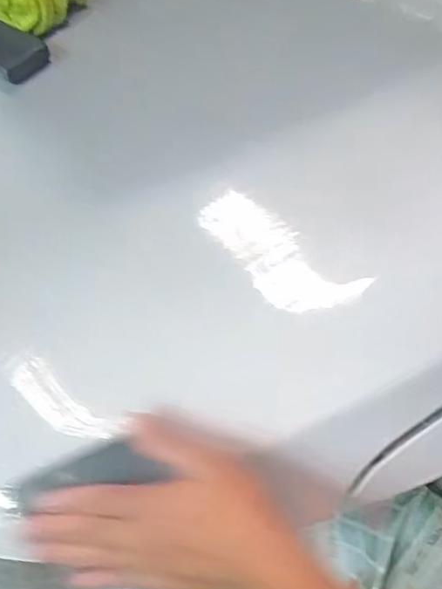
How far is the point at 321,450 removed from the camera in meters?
0.399

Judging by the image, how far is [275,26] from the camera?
0.662 meters

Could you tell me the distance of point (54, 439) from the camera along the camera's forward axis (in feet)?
2.850

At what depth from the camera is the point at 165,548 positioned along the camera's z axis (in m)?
0.351

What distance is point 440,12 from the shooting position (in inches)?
24.47

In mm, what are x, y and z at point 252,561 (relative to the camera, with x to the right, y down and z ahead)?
(20, 165, 327)

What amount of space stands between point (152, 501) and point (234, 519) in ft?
0.194

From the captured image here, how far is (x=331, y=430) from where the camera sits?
1.317ft

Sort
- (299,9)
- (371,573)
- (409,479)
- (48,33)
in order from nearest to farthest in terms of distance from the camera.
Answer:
1. (409,479)
2. (371,573)
3. (48,33)
4. (299,9)

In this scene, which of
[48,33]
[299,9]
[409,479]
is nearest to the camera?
[409,479]

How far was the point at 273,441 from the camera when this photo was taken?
0.397m

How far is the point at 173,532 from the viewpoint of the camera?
35.1cm

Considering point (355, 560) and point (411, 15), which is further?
point (411, 15)

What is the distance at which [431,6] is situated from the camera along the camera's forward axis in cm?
62.7

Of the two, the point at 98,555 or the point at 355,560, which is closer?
the point at 98,555

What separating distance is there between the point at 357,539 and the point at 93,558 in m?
0.286

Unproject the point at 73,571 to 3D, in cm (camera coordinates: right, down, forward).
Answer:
(-10.5, 19.6, 37.9)

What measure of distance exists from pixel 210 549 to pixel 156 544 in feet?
0.129

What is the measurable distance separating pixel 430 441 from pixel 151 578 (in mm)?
231

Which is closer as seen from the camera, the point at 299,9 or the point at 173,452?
the point at 173,452

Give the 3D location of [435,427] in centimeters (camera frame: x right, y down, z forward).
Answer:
(16.9, 10.4, 41.1)

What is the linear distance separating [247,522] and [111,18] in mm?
579

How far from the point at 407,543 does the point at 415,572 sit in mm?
26
